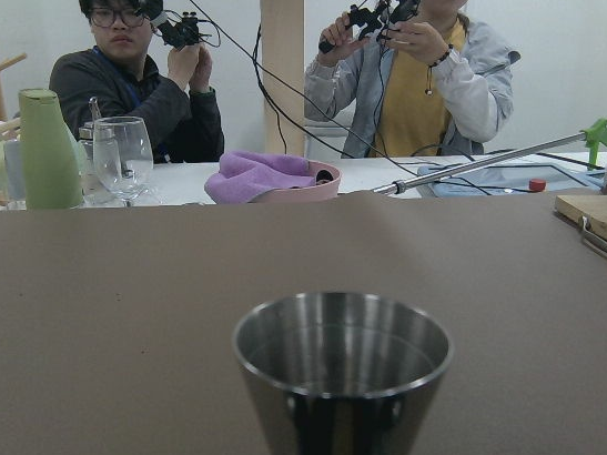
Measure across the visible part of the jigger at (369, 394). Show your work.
Physical size: about 6.0 cm
Opposite edges: (250, 394), (435, 394)
Size in the image = 435 - 250 = 185 px
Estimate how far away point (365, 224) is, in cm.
56.8
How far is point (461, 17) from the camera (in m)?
1.384
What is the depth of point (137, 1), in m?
1.226
